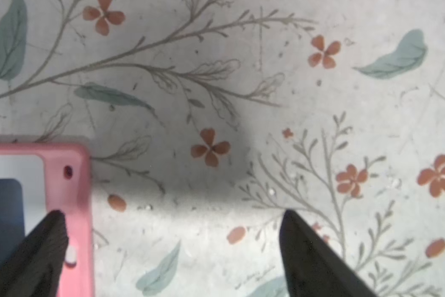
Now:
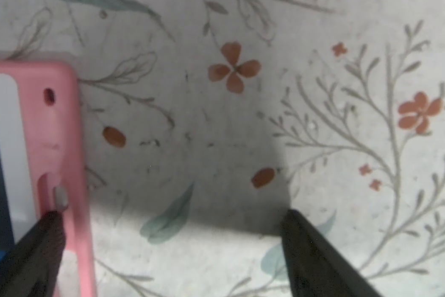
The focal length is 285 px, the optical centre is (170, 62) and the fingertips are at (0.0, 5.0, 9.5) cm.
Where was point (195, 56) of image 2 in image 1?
[181, 138]
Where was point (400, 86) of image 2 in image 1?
[335, 160]
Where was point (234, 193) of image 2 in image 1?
[214, 249]
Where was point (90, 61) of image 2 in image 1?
[100, 143]
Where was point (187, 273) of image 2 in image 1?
out of view
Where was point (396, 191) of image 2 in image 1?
[342, 244]
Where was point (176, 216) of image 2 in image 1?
[166, 270]
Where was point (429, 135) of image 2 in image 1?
[361, 198]
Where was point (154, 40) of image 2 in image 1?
[149, 126]
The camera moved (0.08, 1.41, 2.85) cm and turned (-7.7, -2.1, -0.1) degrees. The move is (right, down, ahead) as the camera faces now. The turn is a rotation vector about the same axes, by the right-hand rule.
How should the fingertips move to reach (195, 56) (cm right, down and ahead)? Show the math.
Same point in image 1: (181, 138)
Lens distortion: small, but non-square pixels can throw off triangulation
Estimated depth ≈ 8.2 cm
Right of the camera = (x − centre x) × depth ÷ focal length = (195 − 170) × 8.2 ÷ 285 = 0.7 cm
Down from the camera = (y − centre y) × depth ÷ focal length = (56 − 62) × 8.2 ÷ 285 = -0.2 cm
Offset = (right, down, depth) − fingertips = (0.7, -0.2, 8.2) − (0.0, 5.0, 9.5) = (0.7, -5.2, -1.3) cm
Between the fingers? no
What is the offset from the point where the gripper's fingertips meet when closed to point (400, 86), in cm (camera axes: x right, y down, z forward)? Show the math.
Same point in image 1: (335, 160)
Lens distortion: small
Without the rotation = (335, 160) rotated by (7.7, 2.1, 0.1) degrees = (343, 121)
Disparity in x = 343 − 400 = -57 px
Pixels from centre = 343 − 170 = 173 px
Depth = (focal length × move right − pixels from centre × move ahead) ÷ disparity = (285 × 0.08 − 173 × 2.85) ÷ (-57) = (22.8 − 493.05) ÷ (-57) = -470.25 ÷ (-57) = 8.2 cm
Right of the camera = (x − centre x) × depth ÷ focal length = (400 − 170) × 8.2 ÷ 285 = 6.6 cm
Down from the camera = (y − centre y) × depth ÷ focal length = (86 − 62) × 8.2 ÷ 285 = 0.7 cm
Offset = (right, down, depth) − fingertips = (6.6, 0.7, 8.2) − (0.0, 5.0, 9.5) = (6.6, -4.3, -1.3) cm
Between the fingers? no
